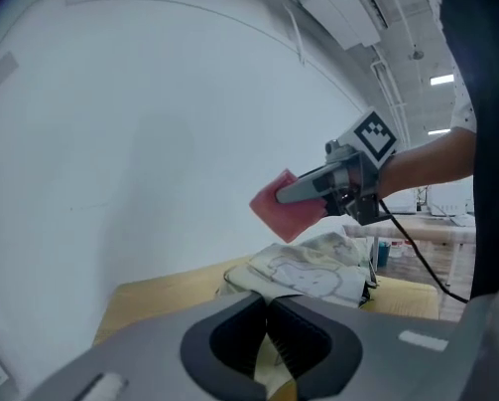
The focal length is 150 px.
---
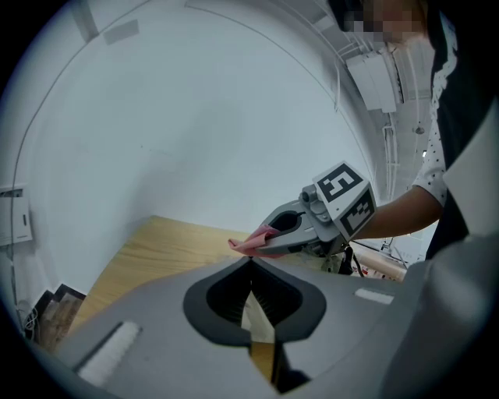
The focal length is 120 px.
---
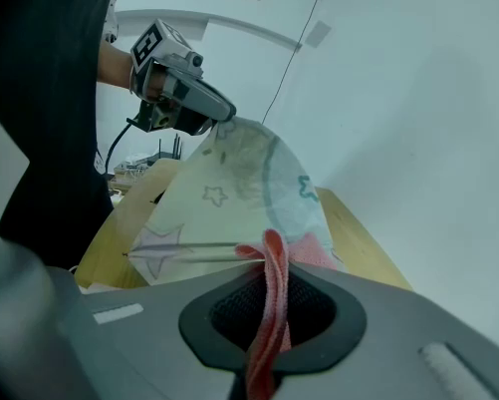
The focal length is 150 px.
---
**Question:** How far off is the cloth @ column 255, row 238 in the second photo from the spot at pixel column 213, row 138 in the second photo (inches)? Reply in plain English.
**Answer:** About 18.4 inches.

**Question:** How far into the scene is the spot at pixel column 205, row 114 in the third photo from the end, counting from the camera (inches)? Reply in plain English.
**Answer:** 21.7 inches from the camera.

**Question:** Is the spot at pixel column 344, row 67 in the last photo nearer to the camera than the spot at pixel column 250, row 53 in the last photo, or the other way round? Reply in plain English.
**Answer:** The spot at pixel column 344, row 67 in the last photo is the nearer one.

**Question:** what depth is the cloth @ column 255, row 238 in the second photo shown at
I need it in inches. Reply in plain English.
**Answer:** Somewhere near 7.2 inches.

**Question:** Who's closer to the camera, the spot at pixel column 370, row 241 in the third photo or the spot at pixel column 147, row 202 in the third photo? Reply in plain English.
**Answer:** I'd say the spot at pixel column 147, row 202 in the third photo.

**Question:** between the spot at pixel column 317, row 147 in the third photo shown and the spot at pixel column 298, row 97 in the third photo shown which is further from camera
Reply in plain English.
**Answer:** The spot at pixel column 298, row 97 in the third photo shown sits farther back.

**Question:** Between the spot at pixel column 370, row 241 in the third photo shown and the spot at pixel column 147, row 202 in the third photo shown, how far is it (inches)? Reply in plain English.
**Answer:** It's about 21.5 inches.

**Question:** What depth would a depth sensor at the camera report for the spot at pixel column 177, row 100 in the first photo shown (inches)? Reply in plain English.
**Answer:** That's 19.6 inches.

